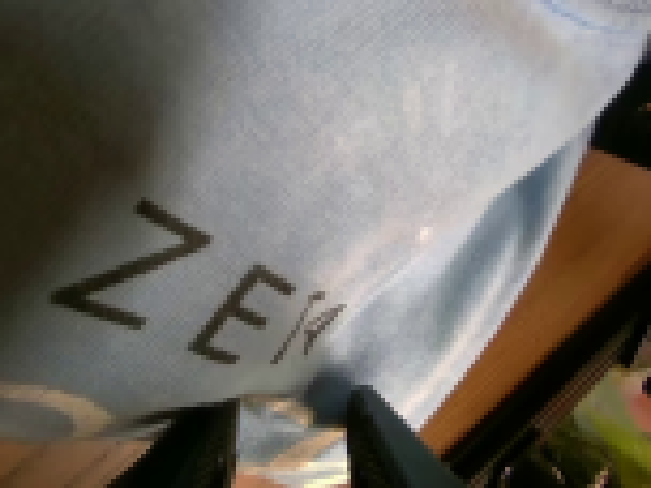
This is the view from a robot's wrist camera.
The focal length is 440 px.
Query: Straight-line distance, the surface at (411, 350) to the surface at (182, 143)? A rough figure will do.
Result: 8 centimetres.
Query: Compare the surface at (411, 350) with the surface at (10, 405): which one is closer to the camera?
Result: The surface at (10, 405).
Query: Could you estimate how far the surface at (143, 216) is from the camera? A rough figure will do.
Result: 6 centimetres.
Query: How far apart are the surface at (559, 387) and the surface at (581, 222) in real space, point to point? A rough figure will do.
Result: 12 centimetres.
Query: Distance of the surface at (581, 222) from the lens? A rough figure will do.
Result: 24 centimetres.
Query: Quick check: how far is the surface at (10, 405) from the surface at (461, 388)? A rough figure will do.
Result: 21 centimetres.
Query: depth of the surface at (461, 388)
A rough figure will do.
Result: 23 centimetres.
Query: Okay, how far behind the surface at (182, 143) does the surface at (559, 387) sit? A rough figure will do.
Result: 24 centimetres.
